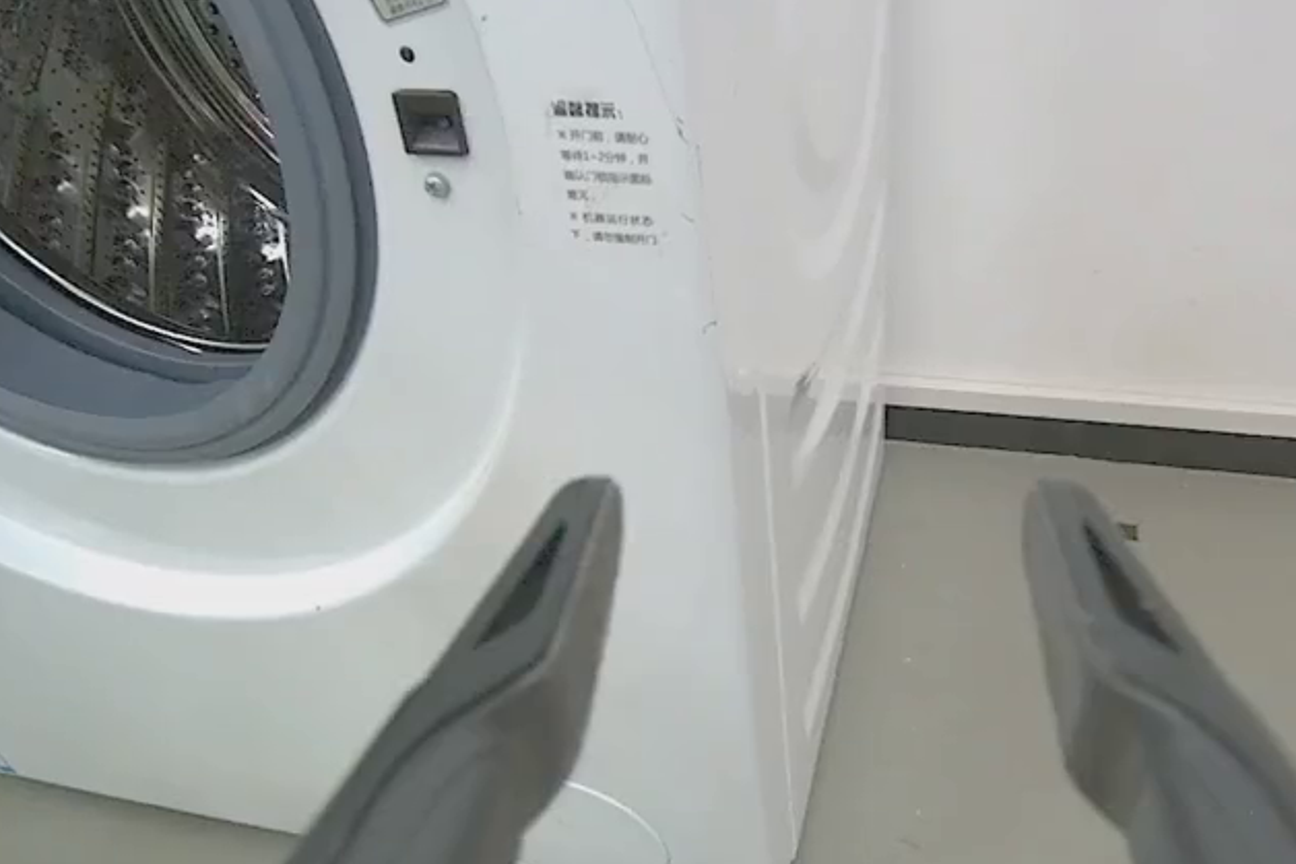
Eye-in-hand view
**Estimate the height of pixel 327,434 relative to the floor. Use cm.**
34.0 cm.

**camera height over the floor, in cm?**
58.9 cm.

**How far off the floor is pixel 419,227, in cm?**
43.9 cm.

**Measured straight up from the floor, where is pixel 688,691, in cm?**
22.8 cm.

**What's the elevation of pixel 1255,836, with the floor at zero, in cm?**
52.2 cm.

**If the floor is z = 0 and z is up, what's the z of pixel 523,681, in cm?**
52.5 cm.

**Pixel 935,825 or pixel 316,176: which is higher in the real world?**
Pixel 316,176.

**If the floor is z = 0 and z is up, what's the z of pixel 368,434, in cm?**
34.2 cm.

